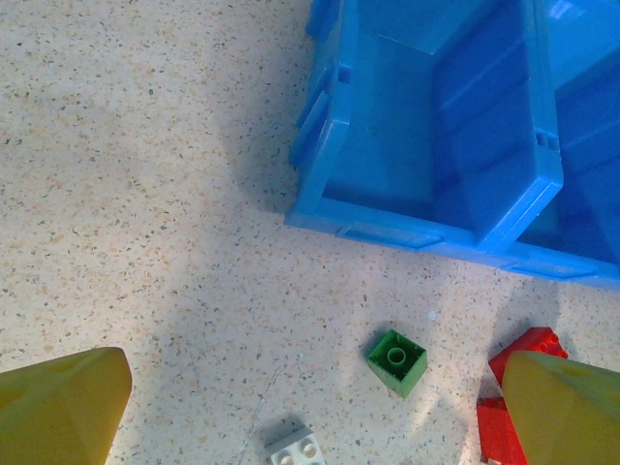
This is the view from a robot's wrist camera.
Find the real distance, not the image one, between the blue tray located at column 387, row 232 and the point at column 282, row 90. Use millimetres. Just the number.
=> 159
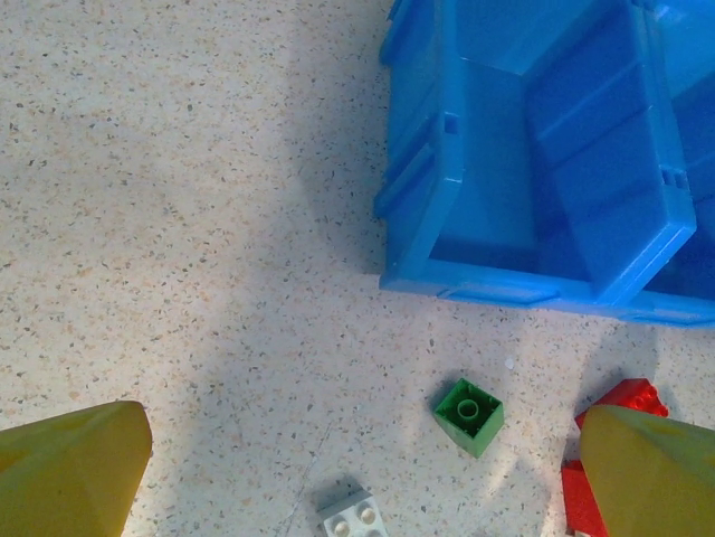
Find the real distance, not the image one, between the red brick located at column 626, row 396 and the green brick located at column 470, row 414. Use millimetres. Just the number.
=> 130
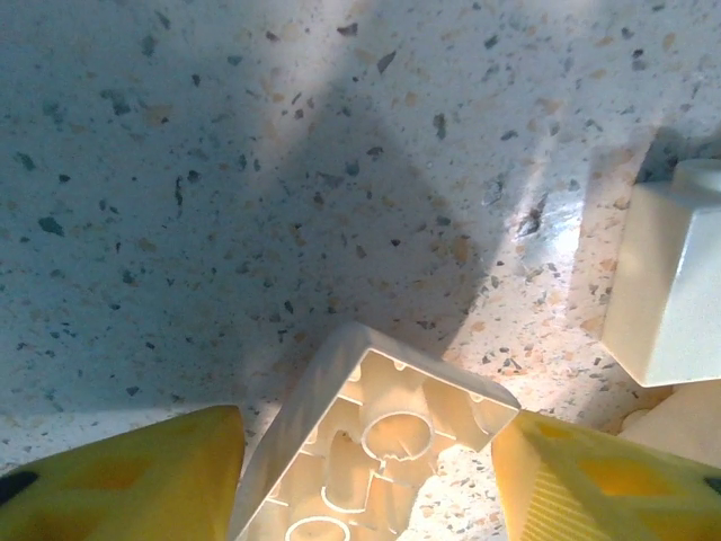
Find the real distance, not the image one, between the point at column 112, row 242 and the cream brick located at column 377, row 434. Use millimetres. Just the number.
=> 61
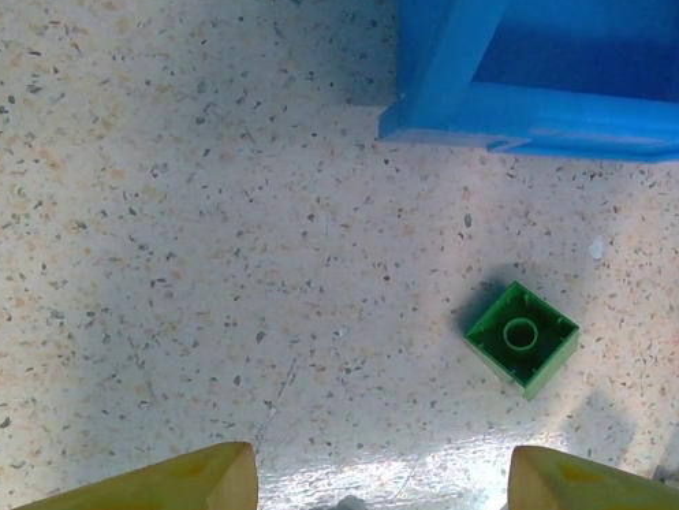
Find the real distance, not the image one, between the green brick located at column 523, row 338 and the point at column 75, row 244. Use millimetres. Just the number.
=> 169
